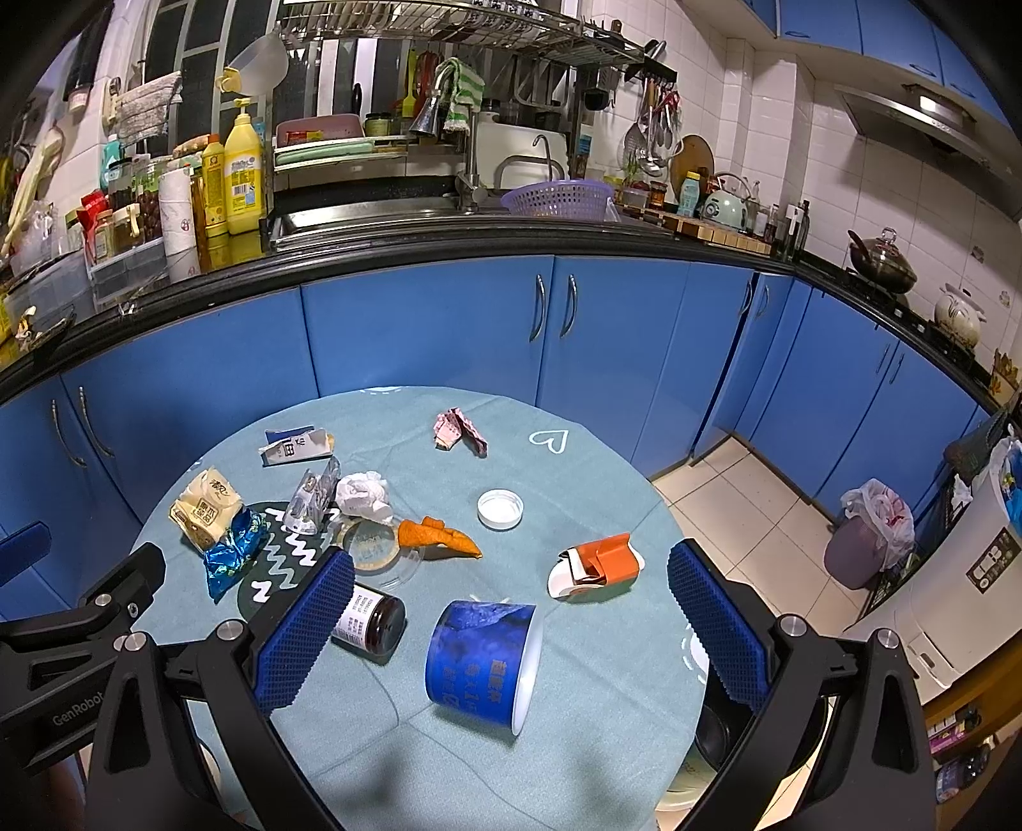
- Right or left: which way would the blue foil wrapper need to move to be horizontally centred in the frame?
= right
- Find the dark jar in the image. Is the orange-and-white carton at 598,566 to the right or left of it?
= right
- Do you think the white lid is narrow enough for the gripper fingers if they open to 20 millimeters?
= No
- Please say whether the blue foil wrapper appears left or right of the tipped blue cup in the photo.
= left
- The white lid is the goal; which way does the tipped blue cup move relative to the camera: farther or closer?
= farther
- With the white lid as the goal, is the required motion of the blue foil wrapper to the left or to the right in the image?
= right
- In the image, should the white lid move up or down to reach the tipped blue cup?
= down
